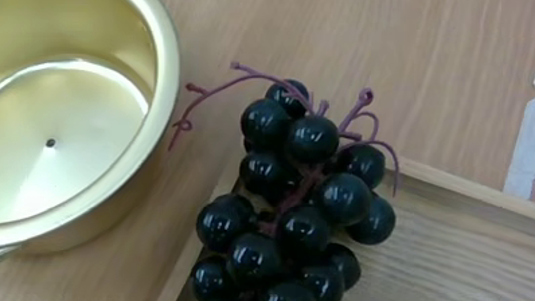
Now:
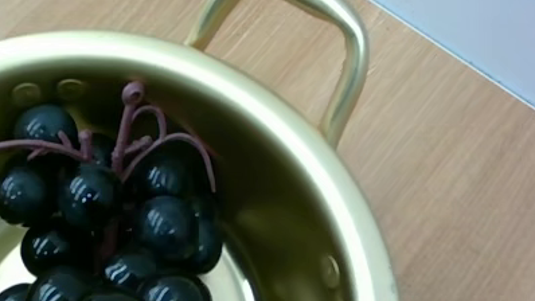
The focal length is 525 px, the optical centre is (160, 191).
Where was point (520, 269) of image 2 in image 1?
[308, 29]
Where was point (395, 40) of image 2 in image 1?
out of view
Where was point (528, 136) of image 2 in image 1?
out of view
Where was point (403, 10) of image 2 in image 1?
out of view
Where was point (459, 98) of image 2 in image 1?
out of view
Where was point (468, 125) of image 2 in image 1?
out of view
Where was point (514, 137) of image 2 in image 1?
out of view
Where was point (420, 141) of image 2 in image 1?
out of view
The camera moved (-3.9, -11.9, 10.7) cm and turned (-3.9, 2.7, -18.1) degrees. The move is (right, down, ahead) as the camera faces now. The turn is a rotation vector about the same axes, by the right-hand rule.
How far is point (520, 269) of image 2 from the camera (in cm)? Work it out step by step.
Match in image 1: (308, 29)
Lens distortion: too large to triangulate
Depth ≈ 20.5 cm
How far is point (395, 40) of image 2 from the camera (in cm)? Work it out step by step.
Match in image 1: out of view, so can't triangulate
Depth ≈ 24.5 cm
